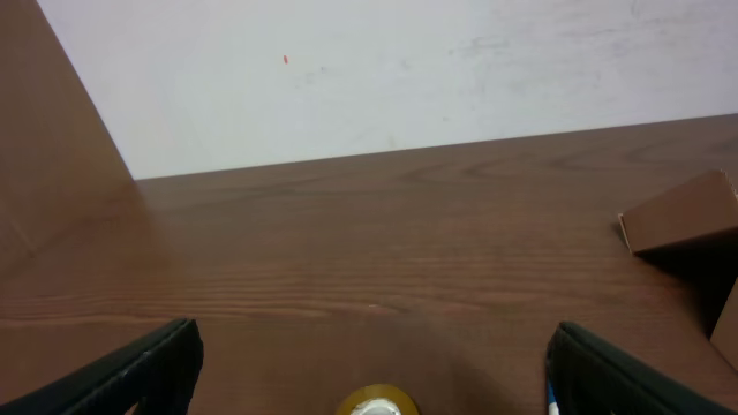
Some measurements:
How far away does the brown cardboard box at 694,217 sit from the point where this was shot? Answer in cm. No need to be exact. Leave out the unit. 25
